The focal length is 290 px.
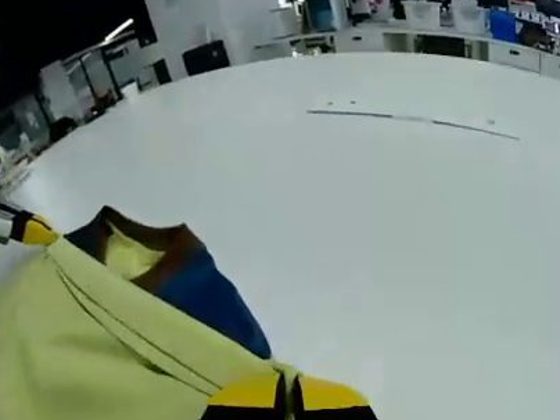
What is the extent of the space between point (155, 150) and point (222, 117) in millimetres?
130

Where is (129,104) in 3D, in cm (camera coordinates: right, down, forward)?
(-69.9, -51.3, 118.8)

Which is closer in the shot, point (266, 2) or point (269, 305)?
point (269, 305)

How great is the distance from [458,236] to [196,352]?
6.89 inches

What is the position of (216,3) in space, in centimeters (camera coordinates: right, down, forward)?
(-60.1, -198.0, 223.2)

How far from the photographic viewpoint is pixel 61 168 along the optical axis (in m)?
0.660

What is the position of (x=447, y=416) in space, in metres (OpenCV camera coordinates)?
(0.072, 0.086, 0.087)

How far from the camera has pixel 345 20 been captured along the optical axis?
199.6 cm

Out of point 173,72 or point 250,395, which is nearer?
point 250,395

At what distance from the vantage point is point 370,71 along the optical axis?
584 mm

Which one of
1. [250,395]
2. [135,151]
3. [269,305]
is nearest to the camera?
[250,395]

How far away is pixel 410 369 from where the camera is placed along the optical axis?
111 millimetres

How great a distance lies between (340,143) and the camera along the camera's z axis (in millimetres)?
310

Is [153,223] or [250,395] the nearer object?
[250,395]

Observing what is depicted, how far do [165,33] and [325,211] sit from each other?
3422 millimetres

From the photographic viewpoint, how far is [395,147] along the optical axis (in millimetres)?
279

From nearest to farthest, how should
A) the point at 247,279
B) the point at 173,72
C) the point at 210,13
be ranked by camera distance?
the point at 247,279 < the point at 210,13 < the point at 173,72

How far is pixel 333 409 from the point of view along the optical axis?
7.6 centimetres

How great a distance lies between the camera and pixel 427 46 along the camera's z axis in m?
2.403

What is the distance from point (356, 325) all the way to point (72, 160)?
85.8cm

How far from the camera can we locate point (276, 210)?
0.237m

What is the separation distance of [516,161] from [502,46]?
2007 millimetres
